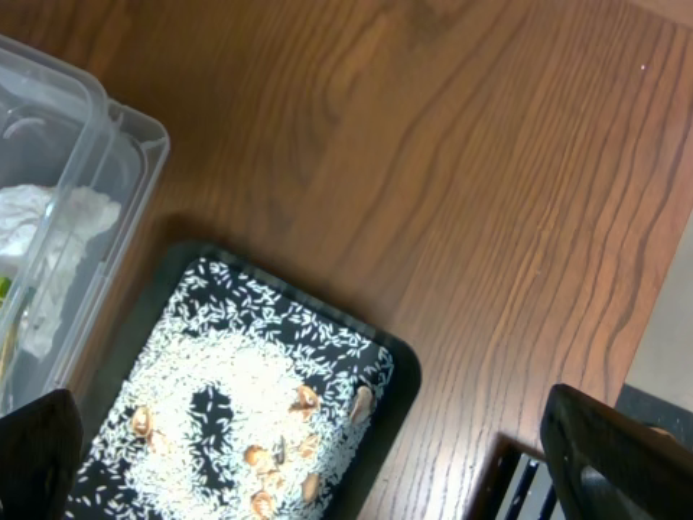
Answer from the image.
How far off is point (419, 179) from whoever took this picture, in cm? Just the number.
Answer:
35.6
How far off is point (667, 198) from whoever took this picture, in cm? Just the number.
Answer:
37.3
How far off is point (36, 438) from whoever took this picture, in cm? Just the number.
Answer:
7.8
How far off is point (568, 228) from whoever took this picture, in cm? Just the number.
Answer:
36.4
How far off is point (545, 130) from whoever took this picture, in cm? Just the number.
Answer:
36.9
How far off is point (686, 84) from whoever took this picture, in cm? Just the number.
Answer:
38.3
